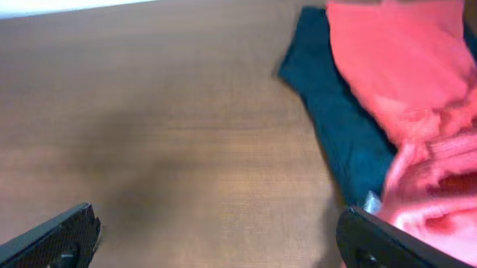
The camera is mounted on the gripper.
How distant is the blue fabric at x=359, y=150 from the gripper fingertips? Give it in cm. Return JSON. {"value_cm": 29}
